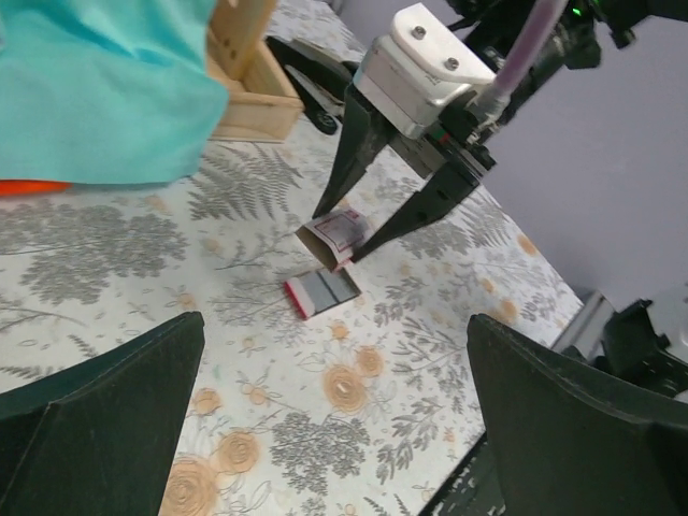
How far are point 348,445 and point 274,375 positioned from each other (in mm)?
78

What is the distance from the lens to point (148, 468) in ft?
0.35

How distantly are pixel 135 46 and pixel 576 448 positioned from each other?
18.52 inches

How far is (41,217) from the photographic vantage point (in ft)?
1.06

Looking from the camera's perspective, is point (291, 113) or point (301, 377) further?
point (291, 113)

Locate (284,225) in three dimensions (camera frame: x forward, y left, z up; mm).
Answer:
(453, 58, 32)

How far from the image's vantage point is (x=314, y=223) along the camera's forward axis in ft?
1.10

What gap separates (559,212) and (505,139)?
15.2cm

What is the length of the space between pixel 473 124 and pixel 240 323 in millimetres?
231

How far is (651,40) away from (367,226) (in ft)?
1.81

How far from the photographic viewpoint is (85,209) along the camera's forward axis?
346 millimetres

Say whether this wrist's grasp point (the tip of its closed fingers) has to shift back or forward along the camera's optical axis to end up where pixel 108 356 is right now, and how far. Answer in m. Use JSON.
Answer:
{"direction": "back", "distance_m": 0.045}

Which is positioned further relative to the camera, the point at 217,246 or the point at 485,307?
the point at 485,307

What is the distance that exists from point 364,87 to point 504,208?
0.66 metres

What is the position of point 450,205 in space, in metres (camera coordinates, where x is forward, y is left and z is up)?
(0.267, -0.062, 0.030)

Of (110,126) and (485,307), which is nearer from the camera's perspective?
(110,126)

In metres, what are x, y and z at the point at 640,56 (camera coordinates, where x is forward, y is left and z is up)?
(0.644, -0.415, 0.282)

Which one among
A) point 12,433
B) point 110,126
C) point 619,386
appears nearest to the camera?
point 12,433

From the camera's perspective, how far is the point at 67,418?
7.5 cm

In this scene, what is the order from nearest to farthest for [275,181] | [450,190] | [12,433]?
[12,433], [450,190], [275,181]

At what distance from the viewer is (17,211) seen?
31.6 cm

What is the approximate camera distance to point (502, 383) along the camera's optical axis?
11.8 centimetres

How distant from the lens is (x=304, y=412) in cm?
34.6

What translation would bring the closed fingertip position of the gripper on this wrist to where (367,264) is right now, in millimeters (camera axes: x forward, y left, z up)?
(336, -27, 13)

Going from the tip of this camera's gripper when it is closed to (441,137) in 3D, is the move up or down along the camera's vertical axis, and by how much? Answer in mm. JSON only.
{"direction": "up", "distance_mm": 84}

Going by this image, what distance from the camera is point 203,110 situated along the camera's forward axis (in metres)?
0.41

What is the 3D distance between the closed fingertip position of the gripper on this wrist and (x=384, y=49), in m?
0.12
